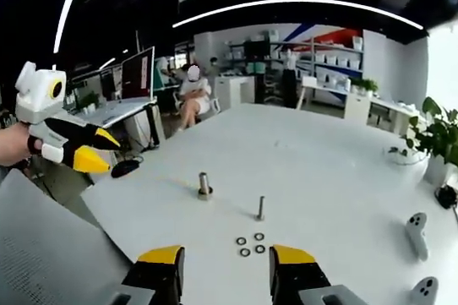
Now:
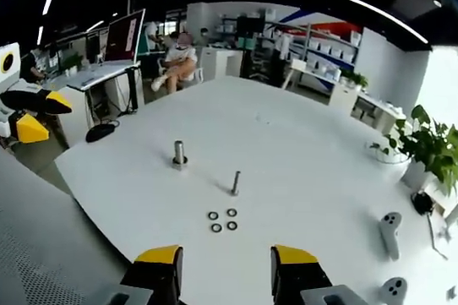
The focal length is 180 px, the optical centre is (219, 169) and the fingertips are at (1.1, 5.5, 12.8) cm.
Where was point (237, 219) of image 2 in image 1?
[265, 242]
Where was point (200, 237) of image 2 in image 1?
[229, 262]
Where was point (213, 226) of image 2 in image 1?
[241, 250]
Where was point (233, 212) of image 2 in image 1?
[260, 236]
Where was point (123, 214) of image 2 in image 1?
[153, 245]
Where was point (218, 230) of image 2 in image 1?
[246, 254]
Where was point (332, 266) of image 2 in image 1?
[360, 277]
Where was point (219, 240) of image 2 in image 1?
[247, 263]
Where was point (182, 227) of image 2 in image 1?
[210, 253]
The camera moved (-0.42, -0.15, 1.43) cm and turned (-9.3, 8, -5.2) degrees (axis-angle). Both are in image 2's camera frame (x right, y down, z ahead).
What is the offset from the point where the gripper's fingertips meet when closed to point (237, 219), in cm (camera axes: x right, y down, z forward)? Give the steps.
Same point in image 1: (265, 242)
Lens distortion: small
Corrected for the turn = (265, 242) rotated by (9.3, -8, 5.2) degrees = (232, 211)
Shift in y = 211 − 219 = -8 px, too small to triangulate
Depth ≈ 30.7 cm
Right of the camera ≈ 3.3 cm
Down from the camera ≈ 8.8 cm
Offset = (right, down, depth) − fingertips = (3.3, 8.8, 30.7) − (1.1, 5.5, 12.8) = (2.2, 3.3, 17.9) cm
Between the fingers? no
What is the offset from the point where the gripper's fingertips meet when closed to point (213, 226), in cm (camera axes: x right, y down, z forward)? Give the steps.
Same point in image 1: (241, 250)
Lens distortion: small
Corrected for the turn = (241, 250) rotated by (9.3, -8, 5.2) degrees = (210, 217)
Shift in y = 217 − 226 = -9 px, too small to triangulate
Depth ≈ 29.1 cm
Right of the camera ≈ -1.0 cm
Down from the camera ≈ 9.5 cm
Offset = (right, down, depth) − fingertips = (-1.0, 9.5, 29.1) − (1.1, 5.5, 12.8) = (-2.1, 4.0, 16.3) cm
Between the fingers? no
